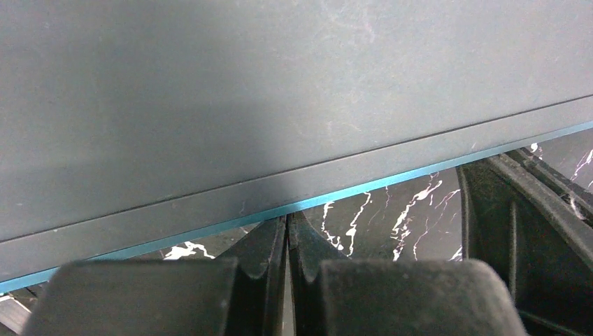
(1) Please determine whether the point at (491, 163) is closer to the camera than the point at (452, 250). True or false?
Solution: true
(2) Give the depth of the point at (76, 125) relative to the camera.
Solution: about 7.5 centimeters
(3) What's the range from the camera to the point at (290, 50)?
Solution: about 7.9 centimeters
